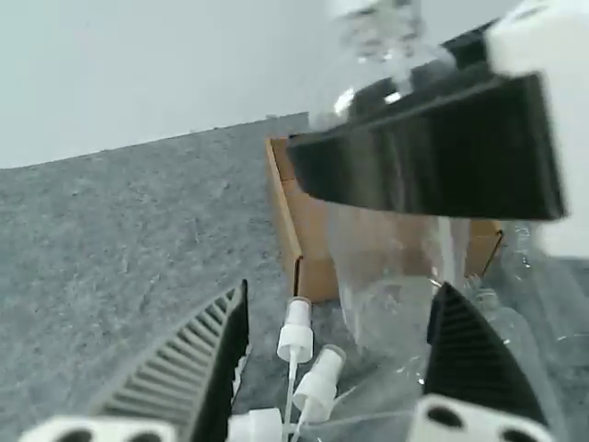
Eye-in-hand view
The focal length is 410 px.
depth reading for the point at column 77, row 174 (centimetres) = 38.4
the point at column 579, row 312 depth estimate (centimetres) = 27.1
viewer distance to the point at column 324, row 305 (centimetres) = 27.9
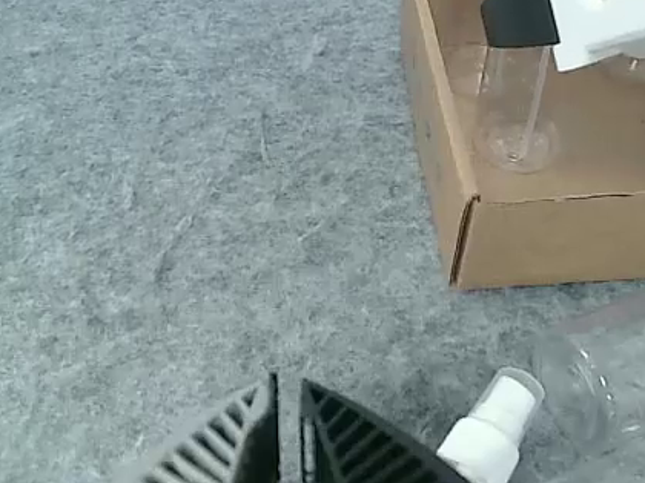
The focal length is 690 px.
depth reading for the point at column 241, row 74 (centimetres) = 38.9
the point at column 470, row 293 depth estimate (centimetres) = 30.0
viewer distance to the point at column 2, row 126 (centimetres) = 37.3
